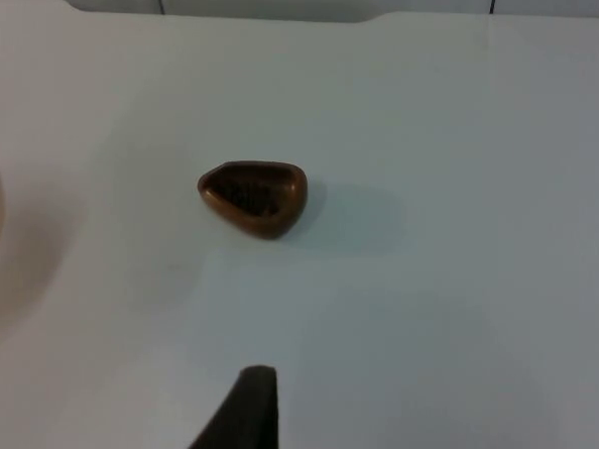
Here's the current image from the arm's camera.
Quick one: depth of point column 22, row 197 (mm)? Roughly 557 mm.
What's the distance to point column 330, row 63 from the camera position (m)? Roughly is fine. Roughly 0.68 m.
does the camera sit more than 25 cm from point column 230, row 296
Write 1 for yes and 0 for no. 1
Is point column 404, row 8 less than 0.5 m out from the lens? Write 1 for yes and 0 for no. 0
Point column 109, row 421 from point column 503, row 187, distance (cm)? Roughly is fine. Roughly 37 cm.
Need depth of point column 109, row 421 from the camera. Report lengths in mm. Roughly 410 mm.
